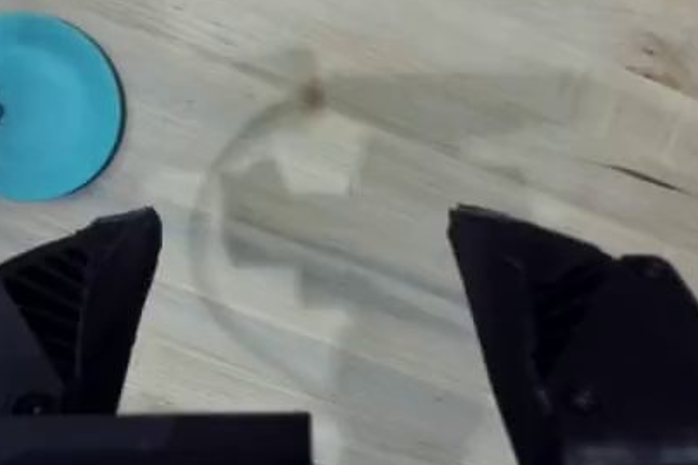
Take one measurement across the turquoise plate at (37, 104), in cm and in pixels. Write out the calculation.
True size ≈ 11.4 cm
Edge pixels: (22, 198), (48, 15)
Apparent size = √((48 - 22)² + (198 - 15)²) = 185 px
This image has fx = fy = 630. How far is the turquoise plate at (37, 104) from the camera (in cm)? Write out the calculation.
Distance from the camera = focal length · true size / apparent size = 630 · 11.4 / 185 = 38.8 cm
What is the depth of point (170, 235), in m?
0.409
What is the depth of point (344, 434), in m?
0.429
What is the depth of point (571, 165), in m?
0.406
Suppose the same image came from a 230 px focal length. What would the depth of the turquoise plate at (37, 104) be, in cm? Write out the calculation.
Distance from the camera = focal length · true size / apparent size = 230 · 11.4 / 185 = 14.2 cm
